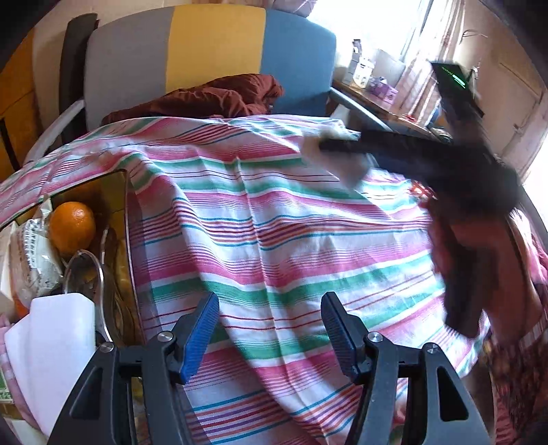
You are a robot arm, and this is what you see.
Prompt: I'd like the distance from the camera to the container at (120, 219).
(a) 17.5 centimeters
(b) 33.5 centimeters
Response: a

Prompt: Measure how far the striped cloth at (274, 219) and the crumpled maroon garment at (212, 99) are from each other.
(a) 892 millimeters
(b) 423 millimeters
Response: b

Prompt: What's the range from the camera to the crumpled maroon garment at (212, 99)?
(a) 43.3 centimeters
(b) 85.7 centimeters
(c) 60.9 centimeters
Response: a

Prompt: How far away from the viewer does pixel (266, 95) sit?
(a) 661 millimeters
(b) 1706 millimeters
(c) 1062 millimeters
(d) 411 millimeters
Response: a

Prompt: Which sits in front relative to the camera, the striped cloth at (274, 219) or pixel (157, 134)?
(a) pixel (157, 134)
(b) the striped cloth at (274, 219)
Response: b

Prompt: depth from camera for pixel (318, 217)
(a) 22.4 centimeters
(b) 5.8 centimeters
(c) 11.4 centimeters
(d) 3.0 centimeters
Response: a

